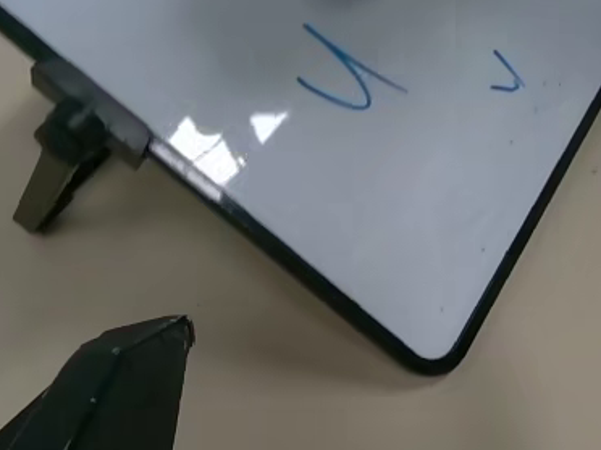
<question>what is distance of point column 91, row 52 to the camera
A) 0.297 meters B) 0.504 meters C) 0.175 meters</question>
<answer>C)</answer>
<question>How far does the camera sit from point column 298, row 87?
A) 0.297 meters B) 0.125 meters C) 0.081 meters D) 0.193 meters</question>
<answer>D)</answer>
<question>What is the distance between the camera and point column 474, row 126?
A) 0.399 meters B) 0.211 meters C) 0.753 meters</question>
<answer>B)</answer>
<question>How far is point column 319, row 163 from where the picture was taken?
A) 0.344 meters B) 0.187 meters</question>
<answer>B)</answer>
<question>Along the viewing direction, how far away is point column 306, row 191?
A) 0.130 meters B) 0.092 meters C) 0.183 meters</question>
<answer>C)</answer>
